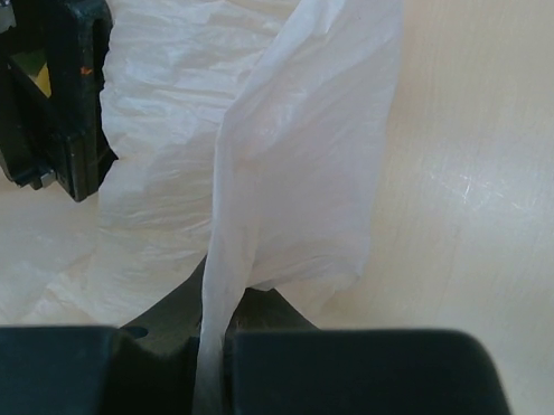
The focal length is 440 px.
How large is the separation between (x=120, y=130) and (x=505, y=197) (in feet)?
0.608

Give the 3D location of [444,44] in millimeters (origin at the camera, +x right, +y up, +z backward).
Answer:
(88, 86, -234)

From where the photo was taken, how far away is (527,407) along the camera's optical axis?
219 millimetres

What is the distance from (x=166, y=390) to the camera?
1.94 inches

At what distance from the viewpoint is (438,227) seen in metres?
0.231

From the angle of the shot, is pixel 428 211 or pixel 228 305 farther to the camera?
pixel 428 211

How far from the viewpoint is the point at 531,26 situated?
8.93 inches

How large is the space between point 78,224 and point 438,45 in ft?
0.726

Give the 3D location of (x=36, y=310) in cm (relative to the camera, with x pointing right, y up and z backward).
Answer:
(-13.4, -5.7, -23.8)

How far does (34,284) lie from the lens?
24.2 cm

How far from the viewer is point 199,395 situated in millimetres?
57

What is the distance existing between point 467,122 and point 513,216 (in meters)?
0.052

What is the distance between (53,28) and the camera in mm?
123

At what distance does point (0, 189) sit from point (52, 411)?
278 mm

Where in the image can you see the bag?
(255, 90)

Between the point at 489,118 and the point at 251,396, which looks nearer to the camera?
the point at 251,396

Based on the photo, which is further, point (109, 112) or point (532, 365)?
point (532, 365)

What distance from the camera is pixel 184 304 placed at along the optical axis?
0.090 metres
